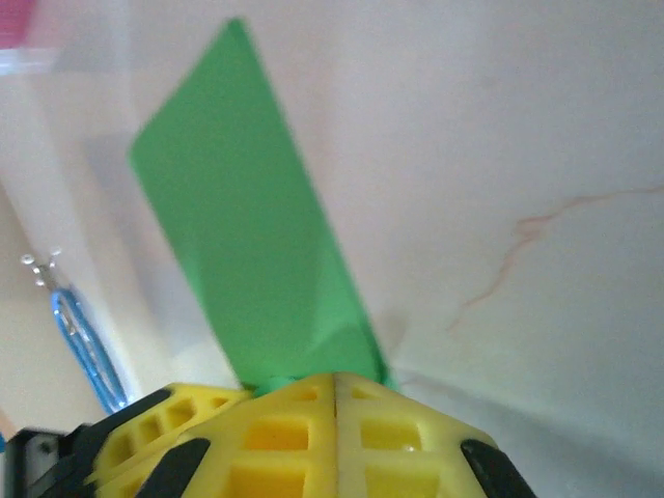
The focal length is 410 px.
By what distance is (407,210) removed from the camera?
0.267 ft

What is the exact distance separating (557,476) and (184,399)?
133 mm

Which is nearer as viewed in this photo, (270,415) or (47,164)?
(270,415)

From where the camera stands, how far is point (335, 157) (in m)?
0.091

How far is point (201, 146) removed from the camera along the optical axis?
13.1cm

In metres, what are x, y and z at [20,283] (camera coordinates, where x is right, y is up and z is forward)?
(-0.460, -0.051, 0.600)

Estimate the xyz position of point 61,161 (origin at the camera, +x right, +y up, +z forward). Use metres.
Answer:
(-0.183, 0.060, 0.276)

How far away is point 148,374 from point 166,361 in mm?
71

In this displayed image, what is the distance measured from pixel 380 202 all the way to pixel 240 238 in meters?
0.063

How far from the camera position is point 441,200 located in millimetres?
75

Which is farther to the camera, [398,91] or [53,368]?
[53,368]

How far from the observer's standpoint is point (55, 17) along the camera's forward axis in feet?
0.606

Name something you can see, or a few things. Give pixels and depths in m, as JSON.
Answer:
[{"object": "green sheet", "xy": [249, 239], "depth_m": 0.130}]

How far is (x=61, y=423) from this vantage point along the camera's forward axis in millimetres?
620

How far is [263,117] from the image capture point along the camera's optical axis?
0.104 meters

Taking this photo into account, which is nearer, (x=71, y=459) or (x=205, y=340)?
(x=71, y=459)

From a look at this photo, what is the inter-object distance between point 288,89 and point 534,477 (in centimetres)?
9.9

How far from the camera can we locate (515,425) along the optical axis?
81 mm
